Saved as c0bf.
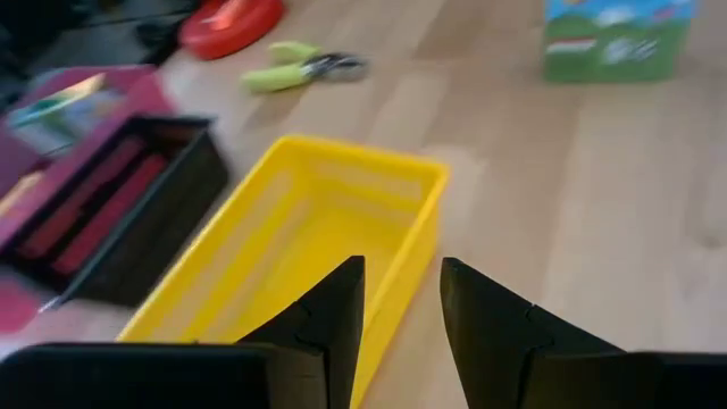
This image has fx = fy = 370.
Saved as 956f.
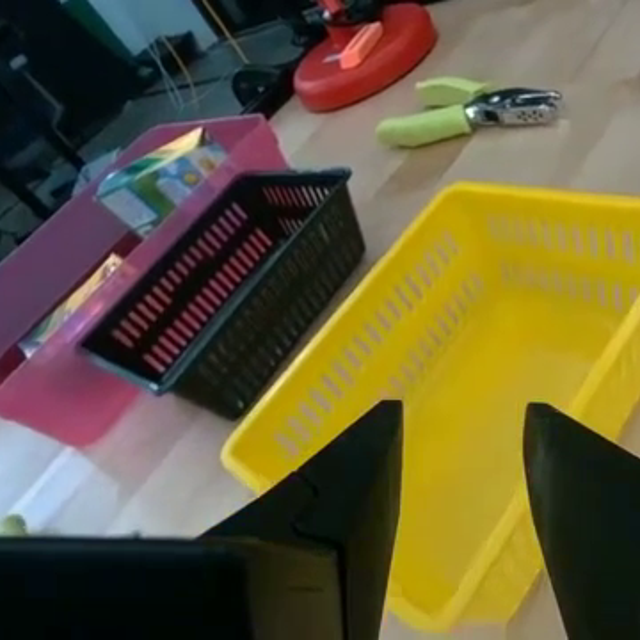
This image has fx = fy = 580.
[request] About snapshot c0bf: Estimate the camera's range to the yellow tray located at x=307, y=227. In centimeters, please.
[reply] 25 centimetres or so.
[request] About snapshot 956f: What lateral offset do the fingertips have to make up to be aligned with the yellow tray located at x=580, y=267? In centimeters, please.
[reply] Estimate: 6 centimetres to the right.
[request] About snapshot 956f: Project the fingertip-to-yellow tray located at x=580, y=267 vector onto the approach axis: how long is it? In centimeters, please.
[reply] Around 14 centimetres forward.
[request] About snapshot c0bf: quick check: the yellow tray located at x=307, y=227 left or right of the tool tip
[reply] That's left.
